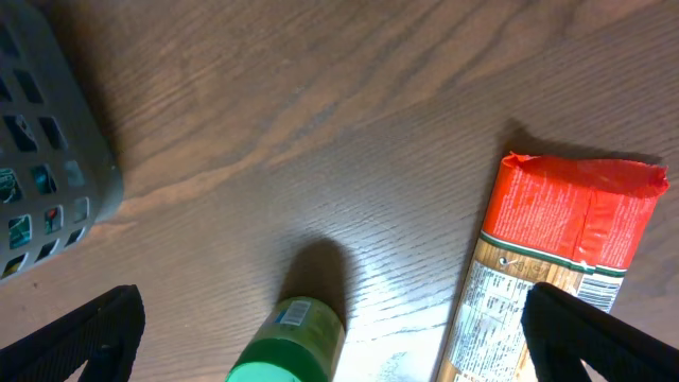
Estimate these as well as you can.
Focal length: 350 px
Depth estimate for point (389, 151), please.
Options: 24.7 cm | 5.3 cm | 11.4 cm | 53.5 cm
24.7 cm
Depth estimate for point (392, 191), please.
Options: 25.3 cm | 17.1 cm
25.3 cm
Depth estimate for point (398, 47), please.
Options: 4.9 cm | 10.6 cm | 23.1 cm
23.1 cm
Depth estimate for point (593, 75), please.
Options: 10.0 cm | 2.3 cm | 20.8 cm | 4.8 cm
20.8 cm
